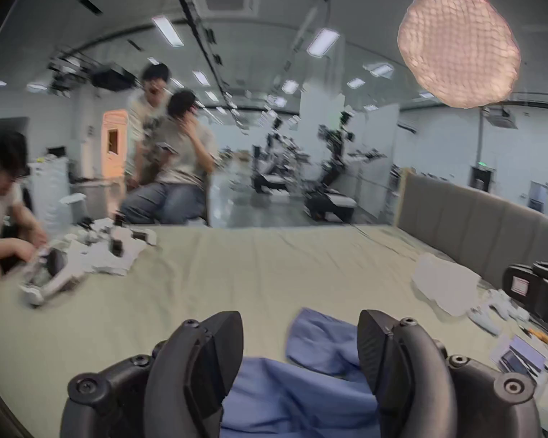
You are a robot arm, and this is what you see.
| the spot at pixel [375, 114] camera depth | 2.77 m |
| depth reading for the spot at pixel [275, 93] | 6.70 m |
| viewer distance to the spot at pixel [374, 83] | 5.95 m |
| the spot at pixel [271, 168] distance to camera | 4.30 m |
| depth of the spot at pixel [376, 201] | 2.86 m |
